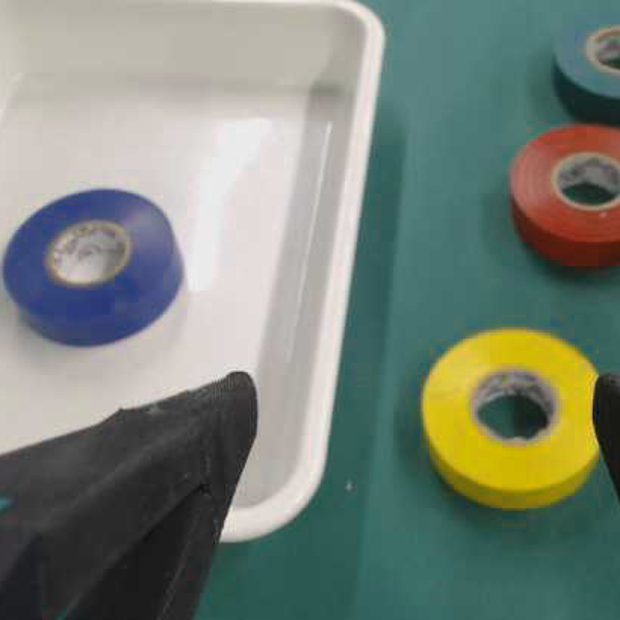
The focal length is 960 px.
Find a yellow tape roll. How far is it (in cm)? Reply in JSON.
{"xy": [501, 472], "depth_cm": 37.1}
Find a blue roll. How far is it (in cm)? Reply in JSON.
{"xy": [91, 265], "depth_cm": 44.1}
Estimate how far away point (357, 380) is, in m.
0.417
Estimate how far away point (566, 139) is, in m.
0.467
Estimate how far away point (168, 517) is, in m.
0.138
